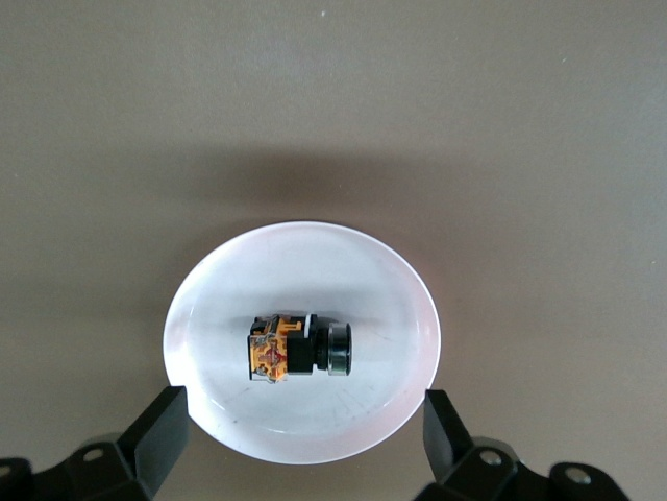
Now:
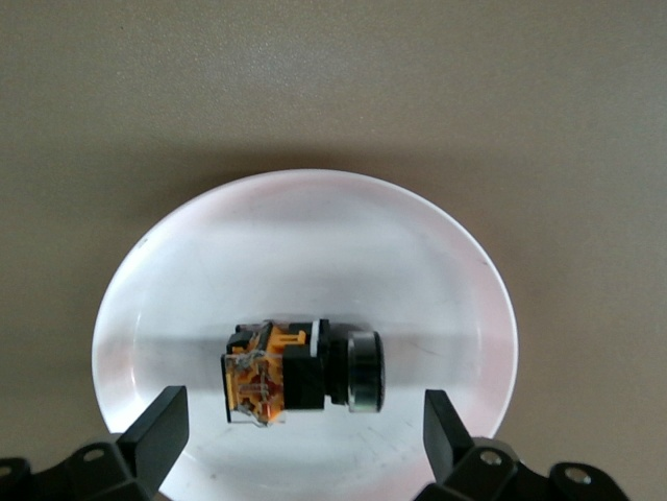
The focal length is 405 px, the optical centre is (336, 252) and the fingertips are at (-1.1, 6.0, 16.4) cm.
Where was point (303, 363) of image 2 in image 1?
[299, 342]
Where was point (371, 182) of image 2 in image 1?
[346, 230]
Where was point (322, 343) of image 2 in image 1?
[312, 330]
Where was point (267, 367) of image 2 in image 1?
[276, 344]
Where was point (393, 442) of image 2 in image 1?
[360, 400]
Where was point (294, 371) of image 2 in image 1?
[293, 347]
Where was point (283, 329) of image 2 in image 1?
[287, 320]
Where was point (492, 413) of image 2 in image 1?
[427, 380]
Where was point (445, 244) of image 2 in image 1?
[395, 268]
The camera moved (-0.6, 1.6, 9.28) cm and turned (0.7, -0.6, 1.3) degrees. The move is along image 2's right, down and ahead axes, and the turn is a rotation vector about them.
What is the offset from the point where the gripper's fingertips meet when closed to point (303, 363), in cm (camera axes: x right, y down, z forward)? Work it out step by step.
Match in image 1: (299, 342)
Lens distortion: small
With the camera's turn undone = (299, 342) rotated by (-0.7, 0.6, -1.3) degrees = (305, 348)
Parallax in y = 348 - 363 = -15 px
Pixels from centre = 348 - 252 = 96 px
Depth = (focal length × move down - pixels from centre × move ahead) / parallax = (405 × 1.6 - 96 × 9.28) / (-15) = (648 - 890.88) / (-15) = -242.88 / (-15) = 16.2 cm
Right of the camera = (x - centre x) × depth / focal length = (303 - 336) × 16.2 / 405 = -1.3 cm
Down from the camera = (y - centre y) × depth / focal length = (363 - 252) × 16.2 / 405 = 4.4 cm
Offset = (right, down, depth) - fingertips = (-1.3, 4.4, 16.2) - (-1.1, 6.0, 16.4) = (-0.2, -1.6, -0.2) cm
Would closing now pinch that exact spot? maybe
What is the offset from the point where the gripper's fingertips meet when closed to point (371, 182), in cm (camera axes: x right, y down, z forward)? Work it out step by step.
Match in image 1: (346, 230)
Lens distortion: small
With the camera's turn undone = (346, 230) rotated by (-0.7, 0.6, -1.3) degrees = (350, 235)
Parallax in y = 235 - 182 = 53 px
Pixels from centre = 235 - 252 = -17 px
Depth = (focal length × move down - pixels from centre × move ahead) / parallax = (405 × 1.6 - (-17) × 9.28) / 53 = (648 - (-157.76)) / 53 = 805.76 / 53 = 15.2 cm
Right of the camera = (x - centre x) × depth / focal length = (371 - 336) × 15.2 / 405 = 1.3 cm
Down from the camera = (y - centre y) × depth / focal length = (182 - 252) × 15.2 / 405 = -2.6 cm
Offset = (right, down, depth) - fingertips = (1.3, -2.6, 15.2) - (-1.1, 6.0, 16.4) = (2.4, -8.6, -1.2) cm
Would closing now pinch that exact spot? no
